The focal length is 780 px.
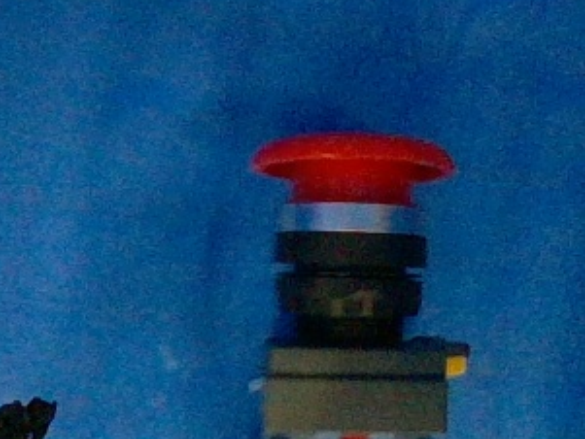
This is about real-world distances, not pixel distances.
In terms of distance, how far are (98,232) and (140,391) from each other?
36 mm

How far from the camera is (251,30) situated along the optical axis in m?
0.184

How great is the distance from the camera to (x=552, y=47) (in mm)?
192

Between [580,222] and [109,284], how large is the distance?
11.1 cm

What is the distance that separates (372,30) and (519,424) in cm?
9.9

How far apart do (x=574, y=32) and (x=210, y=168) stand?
0.316ft

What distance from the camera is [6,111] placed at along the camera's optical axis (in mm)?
176

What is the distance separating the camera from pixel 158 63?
0.181 metres

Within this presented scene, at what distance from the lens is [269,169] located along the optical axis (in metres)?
0.157

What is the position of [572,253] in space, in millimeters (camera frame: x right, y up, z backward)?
(67, -8, -183)

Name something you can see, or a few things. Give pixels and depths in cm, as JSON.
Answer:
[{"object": "red button", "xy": [348, 348], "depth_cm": 15.2}]

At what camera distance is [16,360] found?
166mm

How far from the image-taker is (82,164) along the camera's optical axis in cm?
17.5

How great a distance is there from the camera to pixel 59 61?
0.587 feet

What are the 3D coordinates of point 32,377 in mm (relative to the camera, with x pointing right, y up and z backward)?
(-56, -34, -165)
